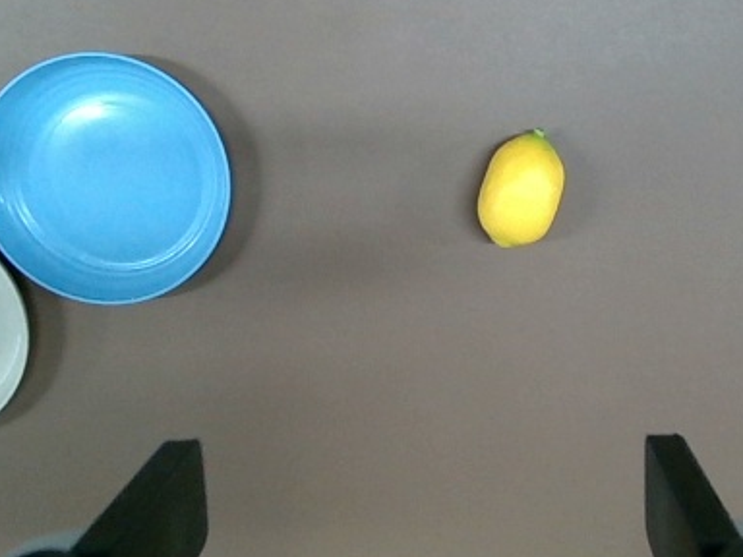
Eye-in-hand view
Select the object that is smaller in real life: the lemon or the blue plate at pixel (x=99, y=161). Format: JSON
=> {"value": "lemon"}
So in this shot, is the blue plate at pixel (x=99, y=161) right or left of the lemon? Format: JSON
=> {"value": "left"}
